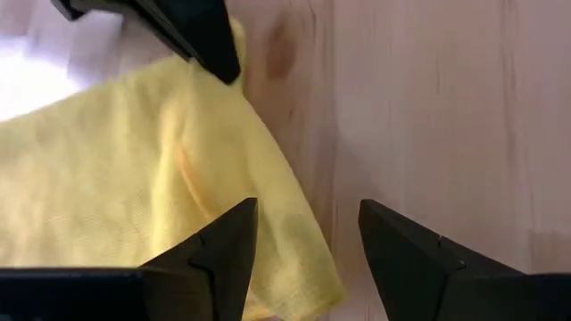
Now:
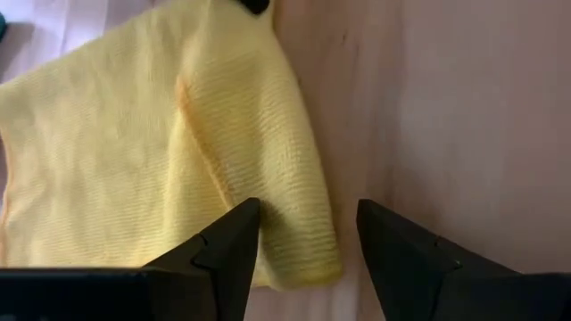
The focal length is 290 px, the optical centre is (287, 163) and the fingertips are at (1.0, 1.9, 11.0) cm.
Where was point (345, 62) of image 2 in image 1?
[295, 134]
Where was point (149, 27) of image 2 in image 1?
[126, 90]
